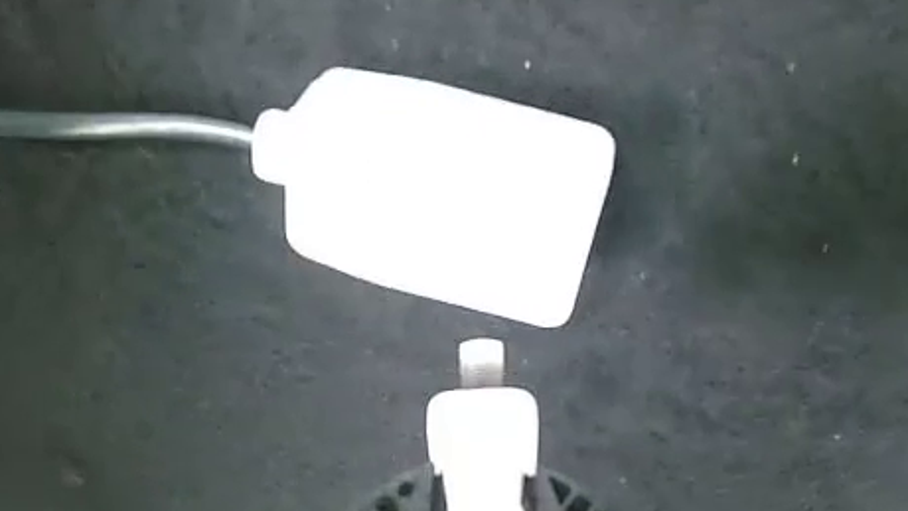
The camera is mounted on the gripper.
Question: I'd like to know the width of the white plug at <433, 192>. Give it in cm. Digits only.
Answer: 3.3

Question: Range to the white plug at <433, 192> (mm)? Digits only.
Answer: 135

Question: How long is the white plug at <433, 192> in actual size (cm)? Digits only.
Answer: 5.7

